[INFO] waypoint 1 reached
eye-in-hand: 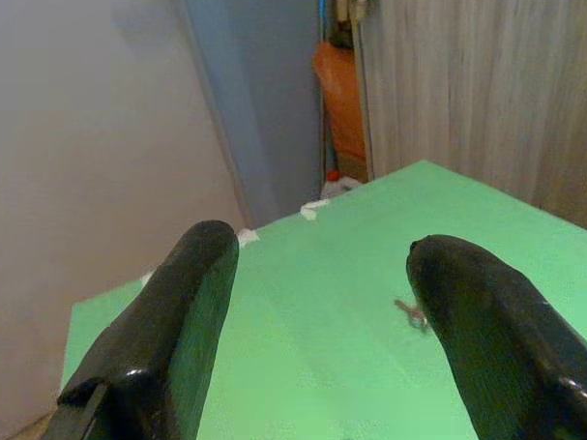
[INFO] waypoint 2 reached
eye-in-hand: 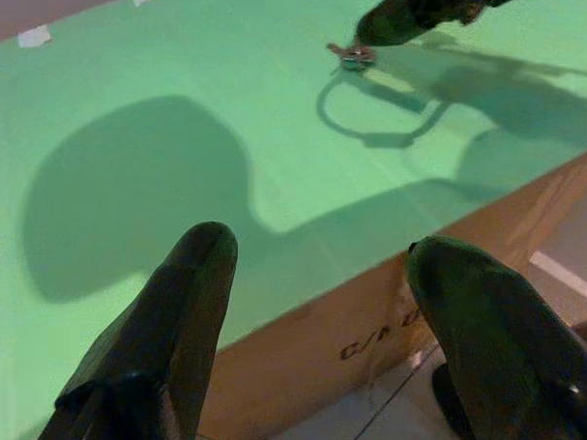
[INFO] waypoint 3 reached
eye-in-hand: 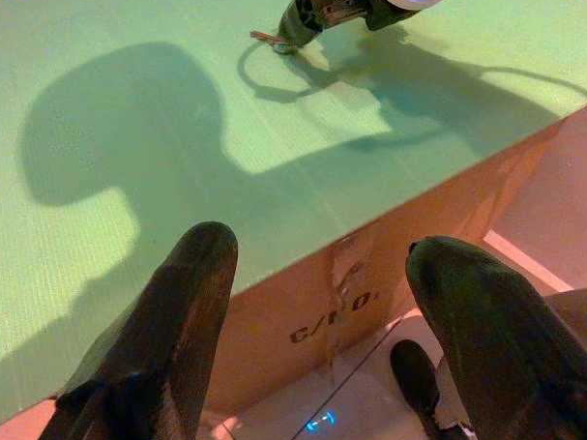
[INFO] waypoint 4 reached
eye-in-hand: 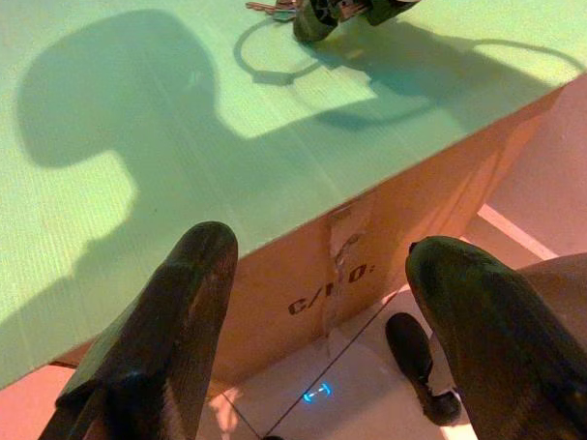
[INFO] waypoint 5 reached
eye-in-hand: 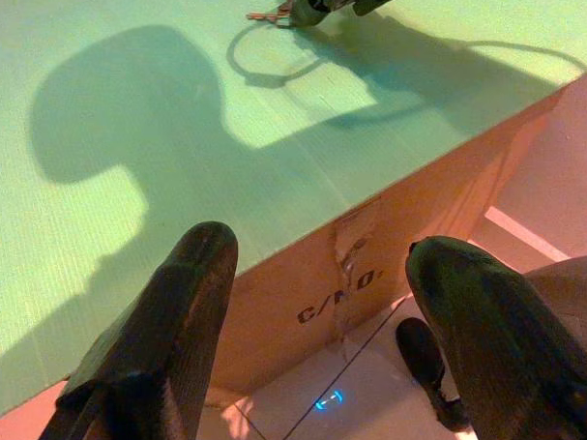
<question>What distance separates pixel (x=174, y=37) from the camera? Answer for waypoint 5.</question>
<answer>335 mm.</answer>
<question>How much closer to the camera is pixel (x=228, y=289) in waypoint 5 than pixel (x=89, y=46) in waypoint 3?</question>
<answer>243 mm.</answer>
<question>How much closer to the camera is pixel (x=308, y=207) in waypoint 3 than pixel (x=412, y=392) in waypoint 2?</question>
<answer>393 mm.</answer>
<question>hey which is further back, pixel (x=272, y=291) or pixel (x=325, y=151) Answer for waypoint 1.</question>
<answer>Pixel (x=325, y=151).</answer>
